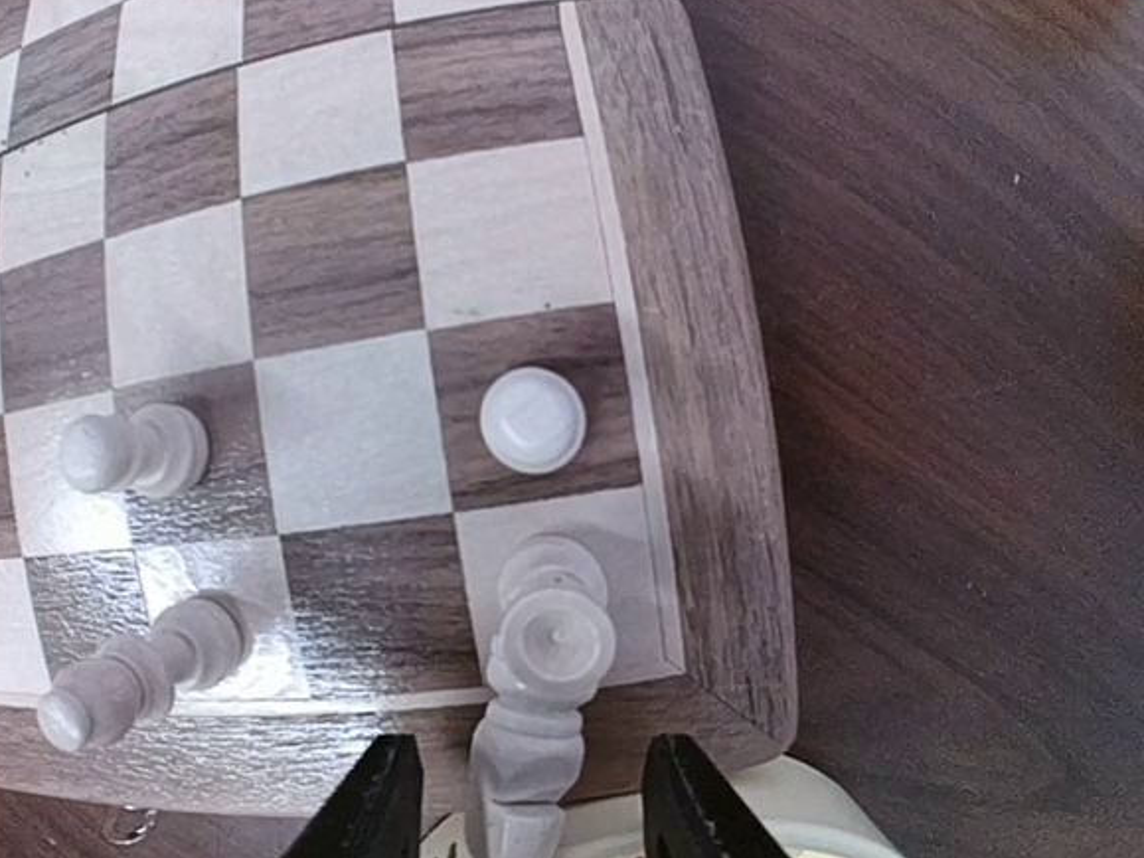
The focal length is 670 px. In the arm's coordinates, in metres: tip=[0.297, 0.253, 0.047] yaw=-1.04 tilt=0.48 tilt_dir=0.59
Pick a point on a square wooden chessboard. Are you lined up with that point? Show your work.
Square wooden chessboard: pixel (289, 190)
Going straight down, the gripper lands at: (531, 770)
Gap right in the image ≈ -0.041 m
Gap up in the image ≈ 0.095 m
Image right, in the arm's axes = (cos(yaw), sin(yaw)) = (cos(-1.04), sin(-1.04)) = (0.506, -0.862)
Image up, in the arm's axes = (-sin(yaw), cos(yaw)) = (0.862, 0.506)
Move = gap right * image right + gap up * image up = -0.041 * (0.506, -0.862) + 0.095 * (0.862, 0.506) = (0.061, 0.083) m
Target = tip + move = (0.297, 0.253) + (0.061, 0.083) = (0.358, 0.336) m
Length of the move = sqrt(0.061^2 + 0.083^2) = 0.103 m
Lined up (within 0.02 m)? 0.103 >= 0.02, so no
